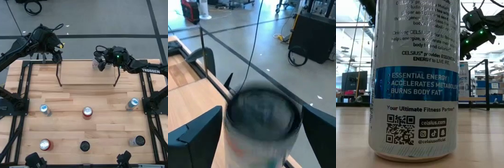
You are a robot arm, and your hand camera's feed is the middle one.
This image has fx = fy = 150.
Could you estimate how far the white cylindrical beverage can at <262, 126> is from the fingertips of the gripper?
approx 1.8 cm
